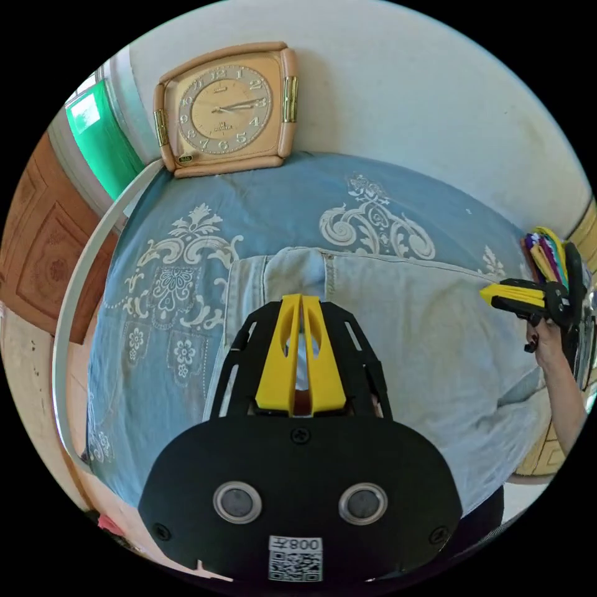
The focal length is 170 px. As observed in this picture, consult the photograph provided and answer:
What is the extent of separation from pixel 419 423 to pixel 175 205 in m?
0.78

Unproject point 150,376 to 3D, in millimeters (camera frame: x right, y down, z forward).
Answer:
(-276, 135, 234)

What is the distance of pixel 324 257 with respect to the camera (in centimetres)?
26.3

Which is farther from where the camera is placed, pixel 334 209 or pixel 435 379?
pixel 334 209

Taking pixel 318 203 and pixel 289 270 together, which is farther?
pixel 318 203

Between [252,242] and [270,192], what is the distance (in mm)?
172

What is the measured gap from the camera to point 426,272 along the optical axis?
1.053 ft

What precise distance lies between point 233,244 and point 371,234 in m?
0.30

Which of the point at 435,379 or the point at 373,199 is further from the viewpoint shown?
the point at 373,199

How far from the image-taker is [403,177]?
449 mm

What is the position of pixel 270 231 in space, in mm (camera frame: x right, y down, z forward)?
(-61, -152, 348)

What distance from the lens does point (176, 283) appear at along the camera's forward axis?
304mm

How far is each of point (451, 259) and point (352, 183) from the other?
33.9cm

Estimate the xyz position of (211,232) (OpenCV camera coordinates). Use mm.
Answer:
(-200, -159, 348)

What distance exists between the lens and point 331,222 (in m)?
0.36

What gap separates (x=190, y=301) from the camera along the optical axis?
290 mm

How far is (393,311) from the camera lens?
0.955 feet

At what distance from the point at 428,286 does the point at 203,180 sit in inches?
27.25

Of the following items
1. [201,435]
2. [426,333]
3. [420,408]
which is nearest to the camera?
[201,435]

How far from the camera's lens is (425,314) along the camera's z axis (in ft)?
0.95

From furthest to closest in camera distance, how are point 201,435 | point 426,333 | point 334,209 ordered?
1. point 334,209
2. point 426,333
3. point 201,435

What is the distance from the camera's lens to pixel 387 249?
33.8cm

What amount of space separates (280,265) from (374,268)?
18.4 centimetres
